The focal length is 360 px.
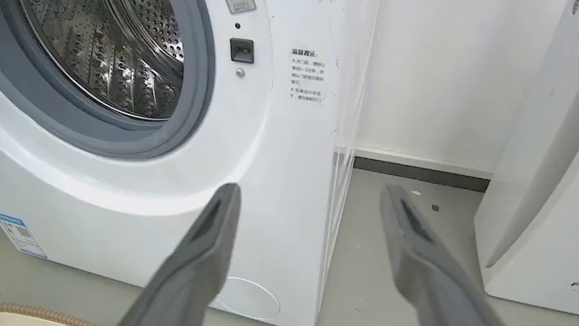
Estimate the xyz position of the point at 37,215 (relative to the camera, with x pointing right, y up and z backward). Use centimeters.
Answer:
(-42.5, -8.8, -59.9)

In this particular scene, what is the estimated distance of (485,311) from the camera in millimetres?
68

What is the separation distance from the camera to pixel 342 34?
0.288 meters

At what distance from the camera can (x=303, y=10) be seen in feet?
0.939

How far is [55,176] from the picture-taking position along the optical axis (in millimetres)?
535

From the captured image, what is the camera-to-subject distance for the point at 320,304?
1.959 feet

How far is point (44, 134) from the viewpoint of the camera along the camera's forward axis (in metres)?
0.502

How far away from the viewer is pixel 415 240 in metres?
0.086

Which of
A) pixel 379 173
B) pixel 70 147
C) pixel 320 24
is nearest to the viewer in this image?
pixel 320 24

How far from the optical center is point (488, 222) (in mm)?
697

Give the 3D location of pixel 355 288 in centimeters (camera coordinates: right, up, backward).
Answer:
(12.9, -24.8, -68.7)

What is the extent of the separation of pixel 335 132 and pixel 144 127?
0.319 meters

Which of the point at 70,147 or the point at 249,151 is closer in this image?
the point at 249,151

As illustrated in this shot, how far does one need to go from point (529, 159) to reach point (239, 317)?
0.563m

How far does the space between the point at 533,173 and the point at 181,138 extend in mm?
518

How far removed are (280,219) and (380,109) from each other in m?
0.548

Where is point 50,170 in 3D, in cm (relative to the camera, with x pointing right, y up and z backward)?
(-35.8, -1.2, -53.7)

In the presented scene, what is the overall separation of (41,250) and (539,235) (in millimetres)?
877

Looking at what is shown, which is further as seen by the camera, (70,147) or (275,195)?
(70,147)

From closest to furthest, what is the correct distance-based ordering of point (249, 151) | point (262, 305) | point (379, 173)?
point (249, 151), point (262, 305), point (379, 173)

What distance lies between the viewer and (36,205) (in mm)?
582

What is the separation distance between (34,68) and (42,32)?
64mm

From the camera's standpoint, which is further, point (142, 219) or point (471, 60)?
point (471, 60)
